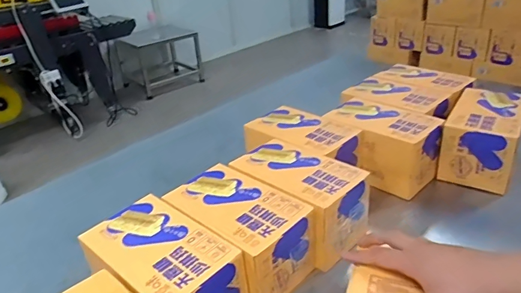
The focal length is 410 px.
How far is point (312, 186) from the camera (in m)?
0.702
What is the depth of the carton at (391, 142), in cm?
91.8
